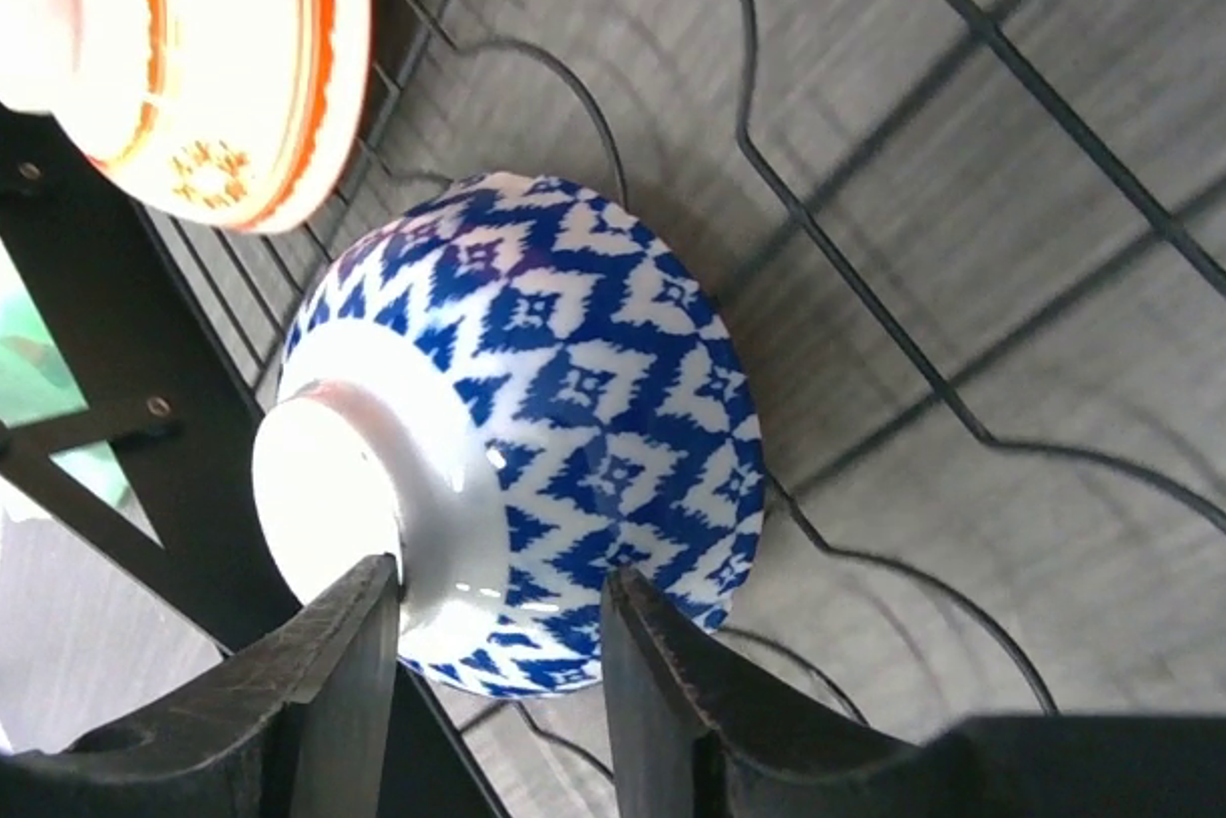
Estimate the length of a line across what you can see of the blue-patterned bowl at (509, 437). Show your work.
Physical size ≈ 9.7 cm
Opposite edges: (271, 545), (729, 343)
Size in pixels = √((729 - 271)² + (545 - 343)²) = 501 px
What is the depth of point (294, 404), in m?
0.157
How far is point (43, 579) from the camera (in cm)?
61.3
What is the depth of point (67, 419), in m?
0.239
